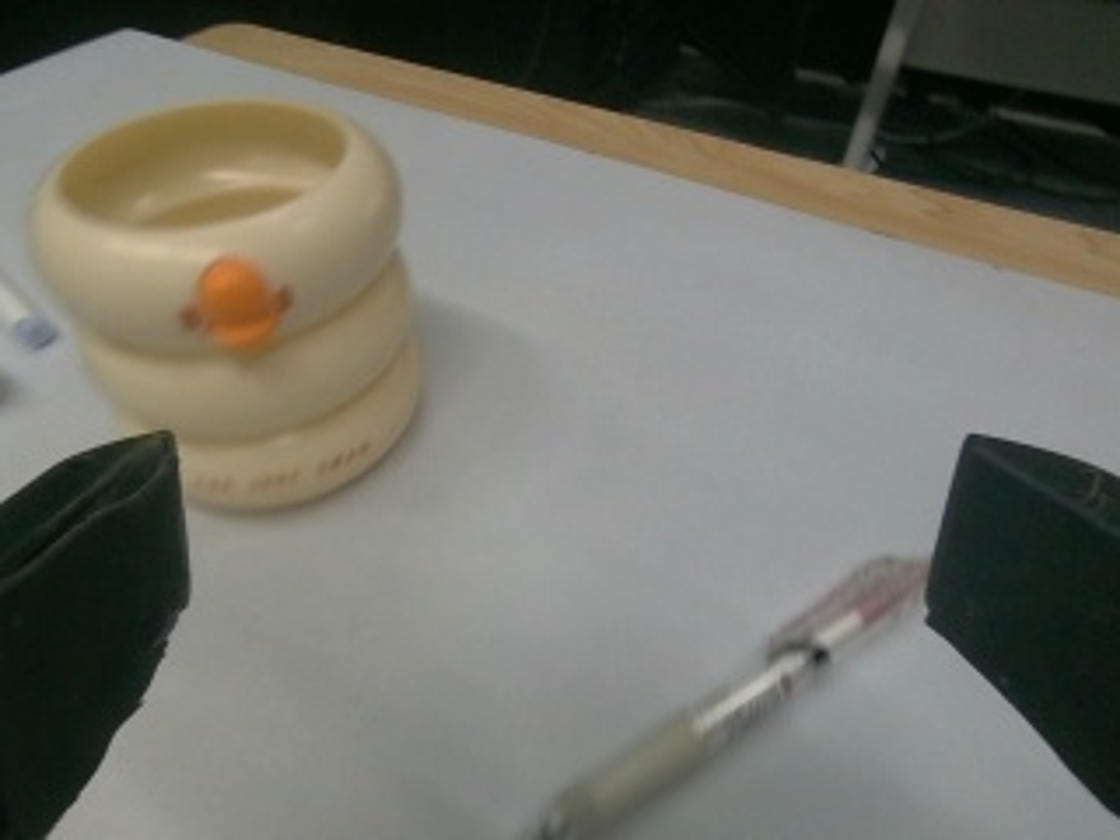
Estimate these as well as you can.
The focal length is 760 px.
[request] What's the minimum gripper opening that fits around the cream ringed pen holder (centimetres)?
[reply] 9.0 centimetres
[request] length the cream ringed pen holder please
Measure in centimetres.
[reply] 12.7 centimetres
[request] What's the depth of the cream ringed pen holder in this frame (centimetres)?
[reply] 18.0 centimetres
